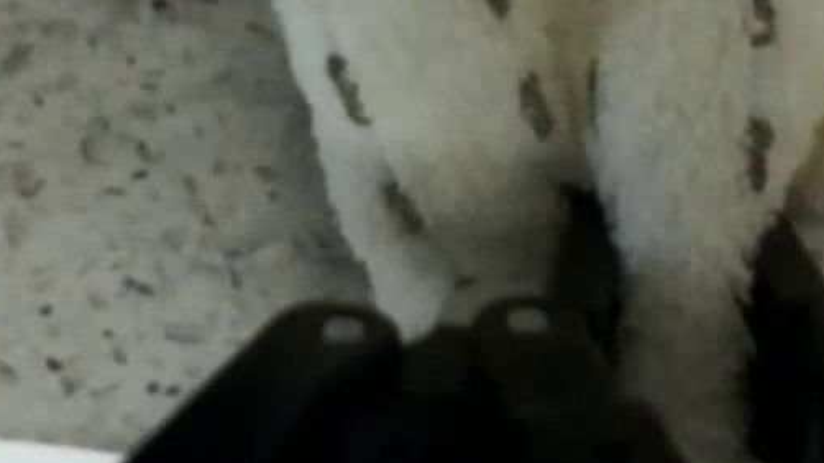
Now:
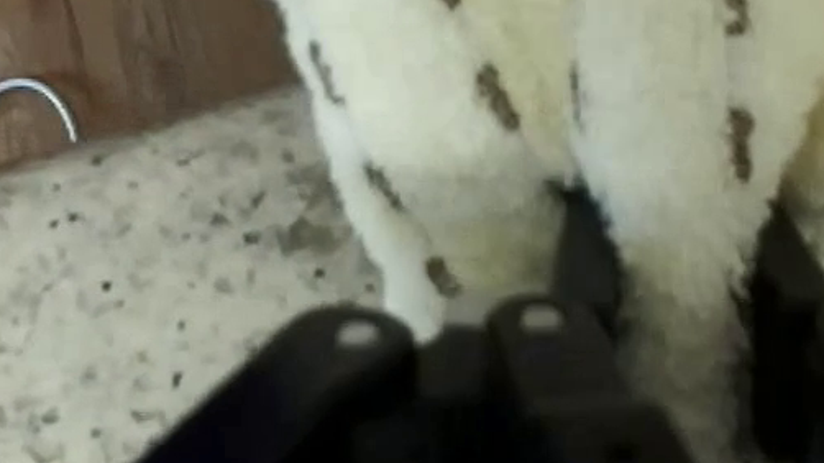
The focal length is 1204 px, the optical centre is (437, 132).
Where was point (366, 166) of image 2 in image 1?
moved
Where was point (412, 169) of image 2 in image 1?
moved
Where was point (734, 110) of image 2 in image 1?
moved
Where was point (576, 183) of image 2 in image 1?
moved
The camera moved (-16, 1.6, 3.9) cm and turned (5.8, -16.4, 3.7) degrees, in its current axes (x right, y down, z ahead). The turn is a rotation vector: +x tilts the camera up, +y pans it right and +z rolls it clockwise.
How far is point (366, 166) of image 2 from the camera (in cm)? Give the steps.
Match in image 1: it moved, so can't triangulate
Depth by eye: about 15.5 cm
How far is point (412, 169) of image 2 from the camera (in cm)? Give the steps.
Match in image 1: it moved, so can't triangulate
Depth by eye: about 15.3 cm
